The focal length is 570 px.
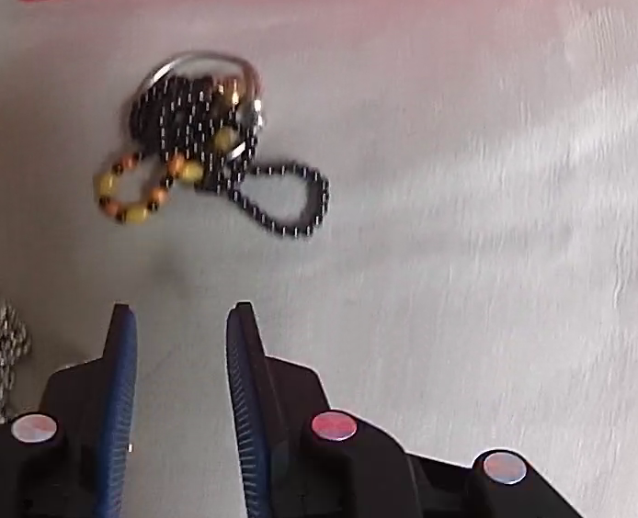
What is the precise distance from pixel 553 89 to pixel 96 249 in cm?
15.3

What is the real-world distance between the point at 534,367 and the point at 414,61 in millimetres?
101

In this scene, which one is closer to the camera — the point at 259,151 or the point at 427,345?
the point at 427,345

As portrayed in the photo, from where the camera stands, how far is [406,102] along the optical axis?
0.554ft

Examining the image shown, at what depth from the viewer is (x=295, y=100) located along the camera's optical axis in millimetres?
175

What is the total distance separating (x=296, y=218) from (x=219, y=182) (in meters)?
0.024

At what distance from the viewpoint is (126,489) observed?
0.463 feet

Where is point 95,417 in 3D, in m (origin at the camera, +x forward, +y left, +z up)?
(0.082, 0.034, -0.026)

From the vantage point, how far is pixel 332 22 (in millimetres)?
184

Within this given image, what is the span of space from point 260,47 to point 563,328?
0.133 metres

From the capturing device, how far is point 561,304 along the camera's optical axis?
5.59 inches

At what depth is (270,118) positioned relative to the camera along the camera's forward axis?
175mm

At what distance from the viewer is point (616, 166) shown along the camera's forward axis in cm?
15.1

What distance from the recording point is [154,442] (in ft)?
0.476

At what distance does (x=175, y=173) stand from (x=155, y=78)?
0.052 m

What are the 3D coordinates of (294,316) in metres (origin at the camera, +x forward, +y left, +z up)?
(0.152, 0.006, -0.015)

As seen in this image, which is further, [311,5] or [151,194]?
[311,5]

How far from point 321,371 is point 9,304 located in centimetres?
10.4

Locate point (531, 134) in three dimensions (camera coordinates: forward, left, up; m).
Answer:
(0.159, -0.065, 0.034)

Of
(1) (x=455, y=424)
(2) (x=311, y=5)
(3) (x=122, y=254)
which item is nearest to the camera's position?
(1) (x=455, y=424)

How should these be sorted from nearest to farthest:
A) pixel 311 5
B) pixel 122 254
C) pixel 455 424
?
pixel 455 424, pixel 122 254, pixel 311 5

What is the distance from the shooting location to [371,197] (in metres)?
0.160
